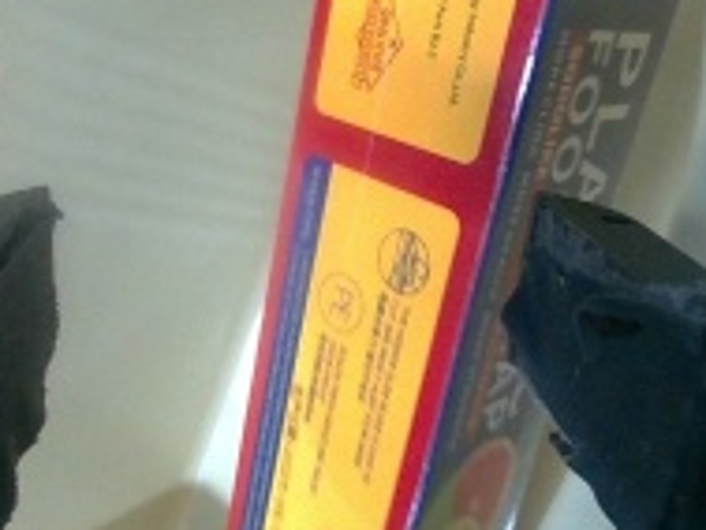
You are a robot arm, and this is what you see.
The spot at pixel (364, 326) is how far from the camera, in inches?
~6.5 inches
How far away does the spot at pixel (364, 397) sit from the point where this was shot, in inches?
~6.5 inches
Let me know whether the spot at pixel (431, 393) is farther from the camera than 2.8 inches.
yep
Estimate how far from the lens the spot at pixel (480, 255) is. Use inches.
~5.8 inches
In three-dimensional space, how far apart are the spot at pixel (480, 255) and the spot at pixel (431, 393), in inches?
~1.1 inches
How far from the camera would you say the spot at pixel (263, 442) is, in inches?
~7.2 inches
